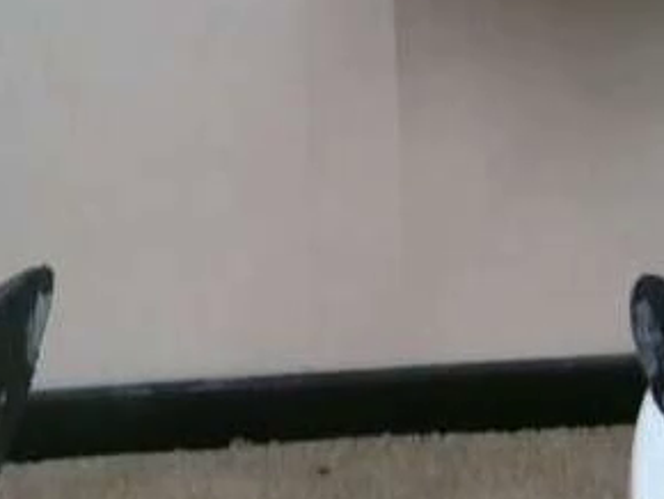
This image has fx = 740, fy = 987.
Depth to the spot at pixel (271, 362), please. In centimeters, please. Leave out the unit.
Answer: 60.9
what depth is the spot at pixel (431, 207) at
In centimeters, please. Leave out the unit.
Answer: 56.6
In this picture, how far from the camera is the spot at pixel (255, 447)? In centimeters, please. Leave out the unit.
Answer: 62.4
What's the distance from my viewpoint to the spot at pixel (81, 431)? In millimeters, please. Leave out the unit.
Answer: 612
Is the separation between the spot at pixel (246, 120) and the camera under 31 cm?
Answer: no
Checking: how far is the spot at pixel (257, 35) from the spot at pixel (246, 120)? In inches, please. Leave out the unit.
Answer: 1.8
